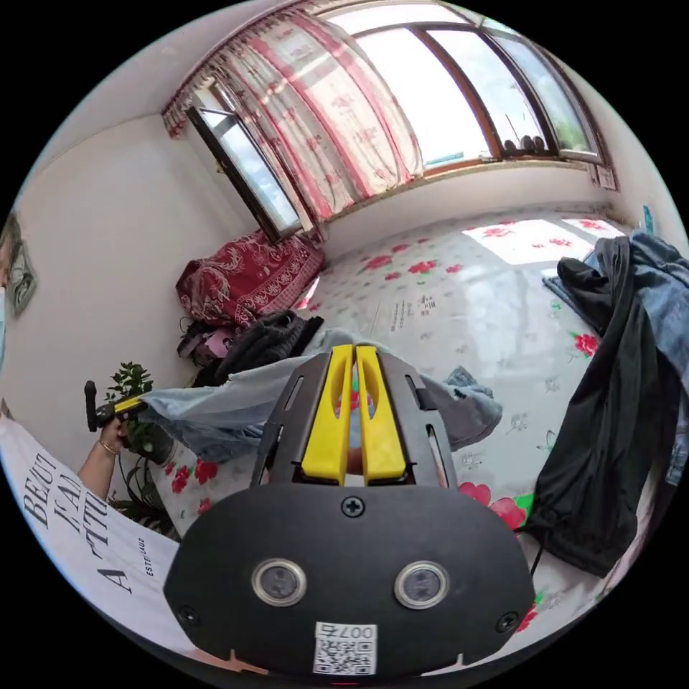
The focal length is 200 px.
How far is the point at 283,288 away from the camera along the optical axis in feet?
4.161

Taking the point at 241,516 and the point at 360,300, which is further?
the point at 360,300

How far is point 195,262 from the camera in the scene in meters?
1.079

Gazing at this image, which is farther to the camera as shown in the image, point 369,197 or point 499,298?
point 369,197

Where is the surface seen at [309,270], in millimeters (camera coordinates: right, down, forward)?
(-277, -621, 1449)

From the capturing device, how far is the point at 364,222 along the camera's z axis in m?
1.288

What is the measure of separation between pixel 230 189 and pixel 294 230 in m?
0.855

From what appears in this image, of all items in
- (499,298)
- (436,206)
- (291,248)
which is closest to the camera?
(499,298)

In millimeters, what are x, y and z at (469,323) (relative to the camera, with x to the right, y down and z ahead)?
(345, -79, 496)

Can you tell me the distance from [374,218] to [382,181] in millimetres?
305

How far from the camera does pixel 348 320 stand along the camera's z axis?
31.91 inches

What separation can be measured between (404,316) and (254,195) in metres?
1.274

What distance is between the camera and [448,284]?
2.197ft

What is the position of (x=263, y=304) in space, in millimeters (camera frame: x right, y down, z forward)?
(-497, -283, 1137)

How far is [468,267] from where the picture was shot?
0.687m

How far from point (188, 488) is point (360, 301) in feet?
3.429

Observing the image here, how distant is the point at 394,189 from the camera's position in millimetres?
1063

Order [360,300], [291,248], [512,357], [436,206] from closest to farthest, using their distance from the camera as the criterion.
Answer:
1. [512,357]
2. [360,300]
3. [436,206]
4. [291,248]

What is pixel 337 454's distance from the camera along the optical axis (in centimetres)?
6.3

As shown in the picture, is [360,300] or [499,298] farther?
[360,300]

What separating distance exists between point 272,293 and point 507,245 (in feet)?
4.358

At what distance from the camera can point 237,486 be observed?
44.0cm

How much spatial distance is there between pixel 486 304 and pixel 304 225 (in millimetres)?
1487
